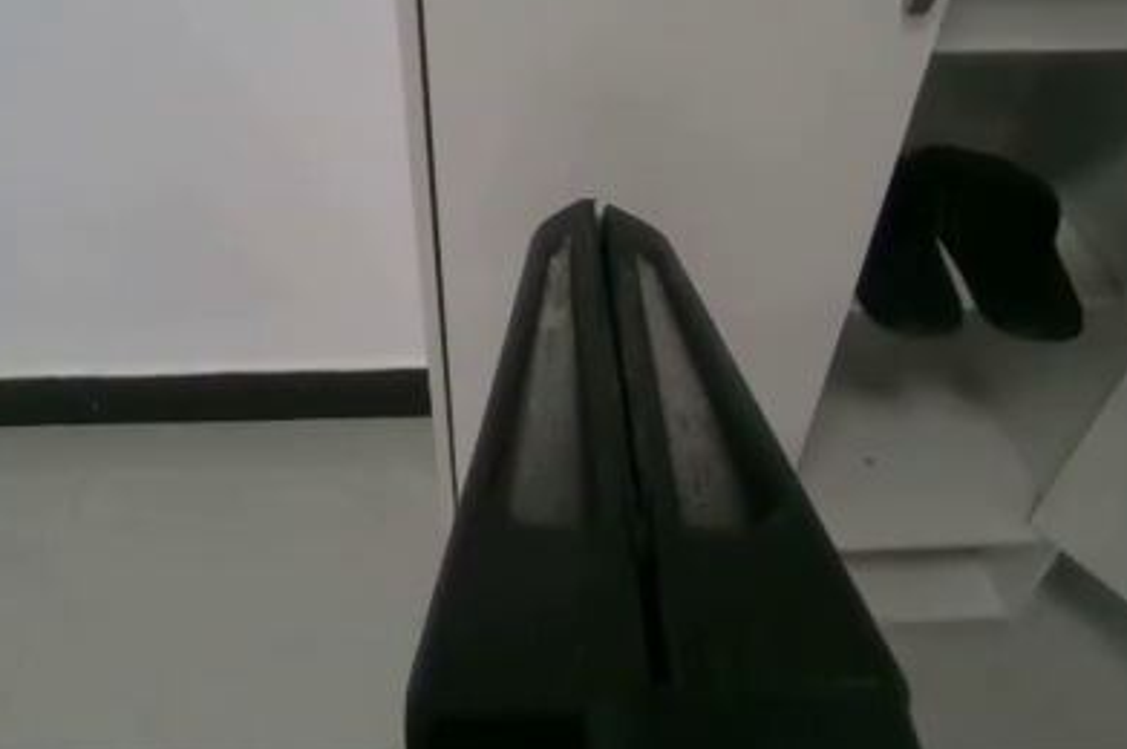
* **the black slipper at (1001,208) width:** 8 centimeters
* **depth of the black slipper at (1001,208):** 66 centimeters
